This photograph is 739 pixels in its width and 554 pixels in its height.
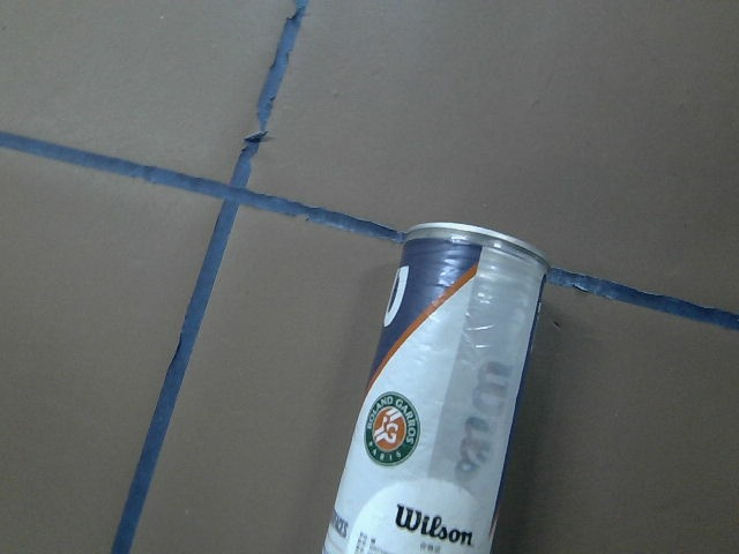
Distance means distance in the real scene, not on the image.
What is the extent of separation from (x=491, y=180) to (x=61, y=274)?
0.263m

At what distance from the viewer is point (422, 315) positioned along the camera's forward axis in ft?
0.789

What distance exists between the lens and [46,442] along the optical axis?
30.0cm

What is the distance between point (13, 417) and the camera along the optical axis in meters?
0.303

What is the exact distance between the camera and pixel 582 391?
29.9 centimetres

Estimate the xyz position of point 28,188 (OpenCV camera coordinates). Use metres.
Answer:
(-0.211, -0.056, 0.330)

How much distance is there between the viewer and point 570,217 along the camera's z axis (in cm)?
32.0

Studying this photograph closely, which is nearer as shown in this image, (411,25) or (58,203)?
(58,203)

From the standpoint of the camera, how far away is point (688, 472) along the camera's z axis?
289 mm

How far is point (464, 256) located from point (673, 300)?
15.0 centimetres

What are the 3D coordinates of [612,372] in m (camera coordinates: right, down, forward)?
(0.136, 0.052, 0.300)

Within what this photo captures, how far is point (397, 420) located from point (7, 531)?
0.759ft

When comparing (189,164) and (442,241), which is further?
(189,164)

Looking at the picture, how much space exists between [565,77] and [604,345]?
16.9 cm

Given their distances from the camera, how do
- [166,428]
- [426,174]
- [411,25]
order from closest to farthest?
[166,428] → [426,174] → [411,25]

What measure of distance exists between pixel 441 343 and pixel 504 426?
4.6cm

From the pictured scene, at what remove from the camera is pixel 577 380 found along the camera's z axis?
0.984ft

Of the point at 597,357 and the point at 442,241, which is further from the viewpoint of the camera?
the point at 597,357

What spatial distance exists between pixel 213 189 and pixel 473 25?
0.649 feet

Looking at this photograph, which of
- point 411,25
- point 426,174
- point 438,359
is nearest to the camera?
point 438,359

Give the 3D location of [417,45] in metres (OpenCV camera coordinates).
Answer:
(0.030, -0.151, 0.346)

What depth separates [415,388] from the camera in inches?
9.15

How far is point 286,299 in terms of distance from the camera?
1.028 ft
